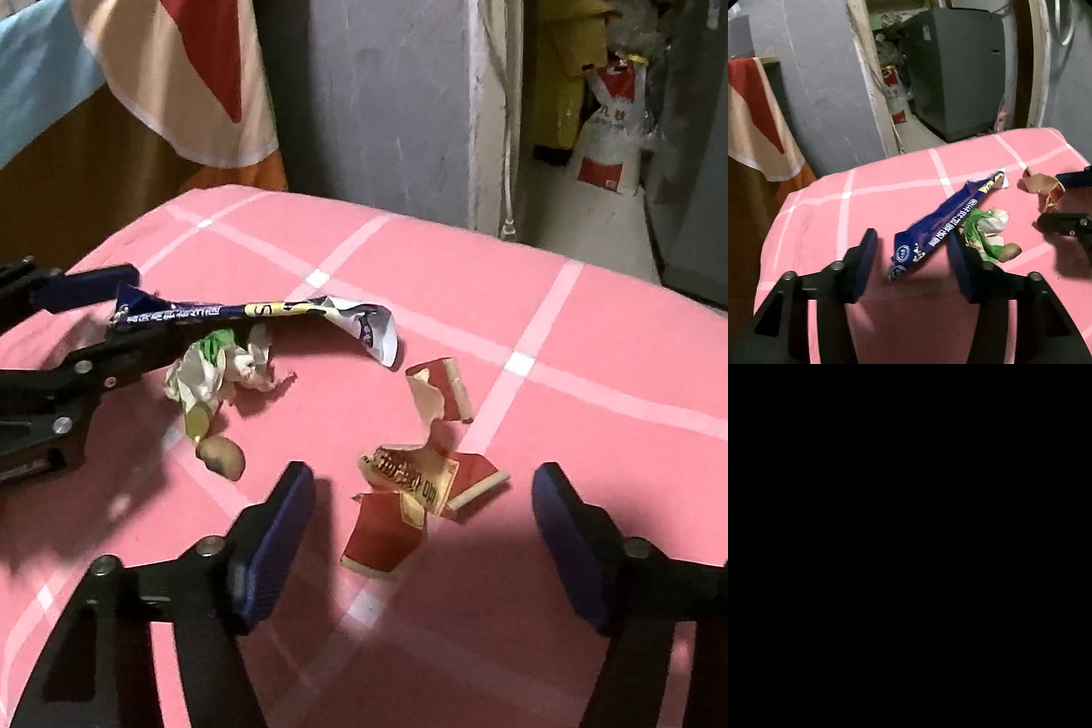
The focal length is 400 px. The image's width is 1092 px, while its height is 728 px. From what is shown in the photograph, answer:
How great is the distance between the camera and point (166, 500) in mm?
136

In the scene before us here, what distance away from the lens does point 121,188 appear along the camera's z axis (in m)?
0.293

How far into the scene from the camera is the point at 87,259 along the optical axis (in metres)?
0.231

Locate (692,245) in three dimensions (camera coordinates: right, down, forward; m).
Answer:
(0.712, -0.268, 0.619)

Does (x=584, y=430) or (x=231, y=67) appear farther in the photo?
(x=231, y=67)

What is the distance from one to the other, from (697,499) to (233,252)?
24.5 centimetres

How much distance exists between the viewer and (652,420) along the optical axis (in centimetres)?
11.1

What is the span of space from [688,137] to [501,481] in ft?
3.169

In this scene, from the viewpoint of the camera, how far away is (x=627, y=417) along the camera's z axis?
11.6 centimetres

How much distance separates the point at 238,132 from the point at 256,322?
33.3 centimetres

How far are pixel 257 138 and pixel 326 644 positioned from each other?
0.464 m

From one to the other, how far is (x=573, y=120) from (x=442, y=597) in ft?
4.692

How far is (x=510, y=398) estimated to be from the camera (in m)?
0.136

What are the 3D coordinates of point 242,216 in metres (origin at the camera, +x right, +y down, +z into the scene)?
(-0.082, -0.095, 0.238)

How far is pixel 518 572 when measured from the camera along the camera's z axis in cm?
9.8

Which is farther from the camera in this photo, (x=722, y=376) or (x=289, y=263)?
(x=289, y=263)

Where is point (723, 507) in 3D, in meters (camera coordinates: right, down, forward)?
(0.111, 0.047, 0.079)

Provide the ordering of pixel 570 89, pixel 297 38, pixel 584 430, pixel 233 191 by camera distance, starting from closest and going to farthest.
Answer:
pixel 584 430, pixel 233 191, pixel 297 38, pixel 570 89

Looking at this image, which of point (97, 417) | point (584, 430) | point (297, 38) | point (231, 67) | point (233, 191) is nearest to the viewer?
point (584, 430)

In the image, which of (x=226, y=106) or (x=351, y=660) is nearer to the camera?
(x=351, y=660)

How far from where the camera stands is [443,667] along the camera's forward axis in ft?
0.279

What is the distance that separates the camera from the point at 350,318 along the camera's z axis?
0.146 m

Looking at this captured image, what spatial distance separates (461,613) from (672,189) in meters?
1.037
